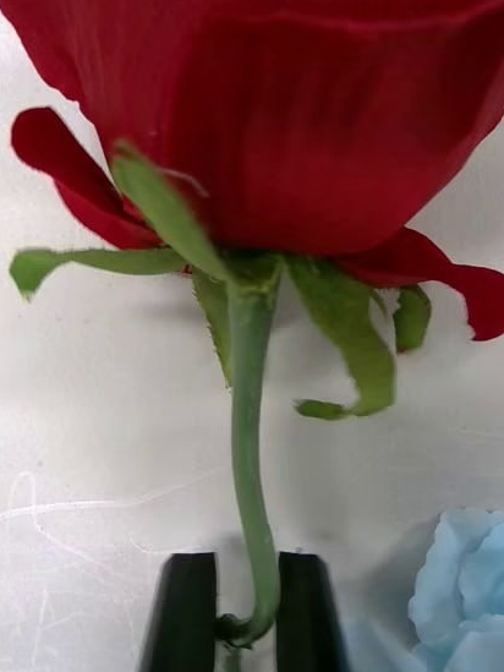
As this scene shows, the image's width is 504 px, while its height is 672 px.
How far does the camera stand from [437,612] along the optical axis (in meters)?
0.12

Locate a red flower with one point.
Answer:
(277, 94)

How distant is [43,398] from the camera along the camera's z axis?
0.12 m

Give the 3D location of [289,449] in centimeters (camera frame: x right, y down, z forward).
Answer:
(0.9, 2.7, 11.6)

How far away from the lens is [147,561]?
0.12 metres

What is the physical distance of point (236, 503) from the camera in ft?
0.39

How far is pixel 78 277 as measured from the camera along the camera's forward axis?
0.11 m

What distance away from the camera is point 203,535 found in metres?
0.12

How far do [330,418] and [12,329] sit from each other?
79 millimetres

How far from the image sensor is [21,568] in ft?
0.40

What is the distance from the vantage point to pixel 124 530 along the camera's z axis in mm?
120

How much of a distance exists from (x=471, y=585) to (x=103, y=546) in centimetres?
9.3

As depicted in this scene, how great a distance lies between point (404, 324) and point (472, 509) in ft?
0.16

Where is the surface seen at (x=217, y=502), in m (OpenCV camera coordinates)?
(-0.009, 0.041, 0.118)
